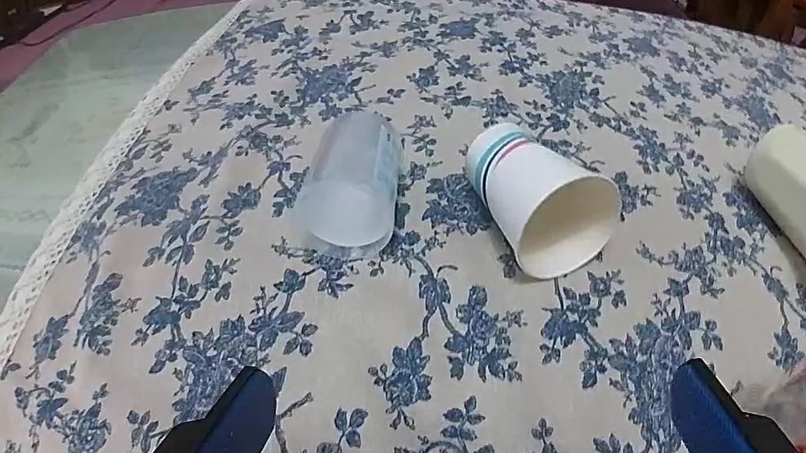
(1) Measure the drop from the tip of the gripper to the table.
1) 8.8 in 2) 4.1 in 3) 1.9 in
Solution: 2)
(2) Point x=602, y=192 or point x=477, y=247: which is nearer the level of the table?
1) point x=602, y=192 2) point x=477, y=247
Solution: 2)
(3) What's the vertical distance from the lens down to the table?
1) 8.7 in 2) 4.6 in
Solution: 1)
